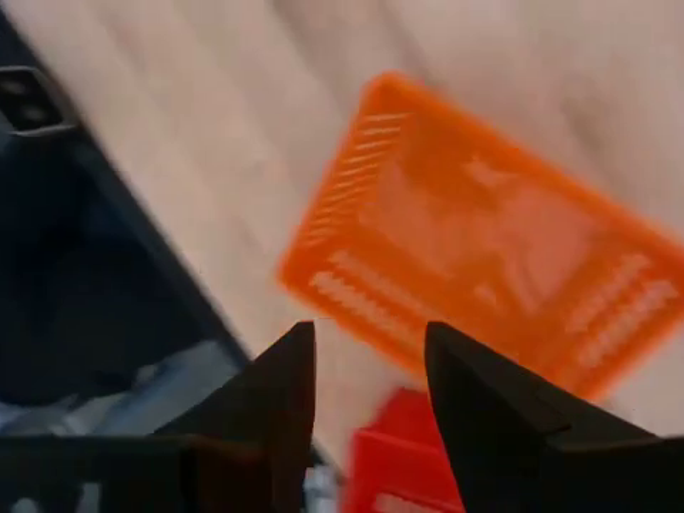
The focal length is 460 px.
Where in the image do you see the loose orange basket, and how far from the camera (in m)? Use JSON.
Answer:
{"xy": [493, 244], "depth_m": 0.243}

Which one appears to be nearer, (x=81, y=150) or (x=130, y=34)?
(x=130, y=34)

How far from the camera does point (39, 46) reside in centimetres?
28.3

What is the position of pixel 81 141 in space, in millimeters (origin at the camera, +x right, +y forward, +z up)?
(-167, 293, 74)

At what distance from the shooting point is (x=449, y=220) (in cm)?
24.5

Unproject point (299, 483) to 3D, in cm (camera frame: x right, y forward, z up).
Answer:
(-0.8, 8.3, -4.1)

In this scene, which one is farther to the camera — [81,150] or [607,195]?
[81,150]

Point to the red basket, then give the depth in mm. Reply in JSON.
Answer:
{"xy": [395, 463], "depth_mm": 257}

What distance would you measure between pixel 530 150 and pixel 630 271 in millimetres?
74

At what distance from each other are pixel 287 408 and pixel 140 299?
305 millimetres

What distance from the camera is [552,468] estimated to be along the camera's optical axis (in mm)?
58

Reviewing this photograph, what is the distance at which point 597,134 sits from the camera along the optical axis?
21.1cm

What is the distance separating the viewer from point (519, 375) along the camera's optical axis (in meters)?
0.077

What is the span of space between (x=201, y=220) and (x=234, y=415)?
248 millimetres

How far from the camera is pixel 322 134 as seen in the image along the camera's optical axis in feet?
0.820

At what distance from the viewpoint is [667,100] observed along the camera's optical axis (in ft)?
0.651

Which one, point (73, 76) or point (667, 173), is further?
point (73, 76)

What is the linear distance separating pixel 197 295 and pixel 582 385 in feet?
0.778

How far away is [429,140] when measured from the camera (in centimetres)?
23.3
